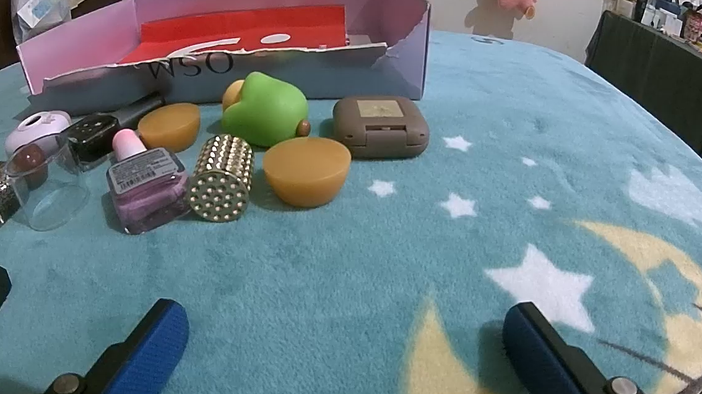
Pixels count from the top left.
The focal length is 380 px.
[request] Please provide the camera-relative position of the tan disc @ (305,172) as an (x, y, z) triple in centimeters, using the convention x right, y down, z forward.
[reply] [-1.6, -1.0, 15.0]
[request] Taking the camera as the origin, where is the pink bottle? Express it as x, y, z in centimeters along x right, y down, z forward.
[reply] [-7.9, -0.6, 13.7]
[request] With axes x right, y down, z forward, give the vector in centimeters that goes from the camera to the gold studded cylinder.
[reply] [-4.7, -1.0, 14.0]
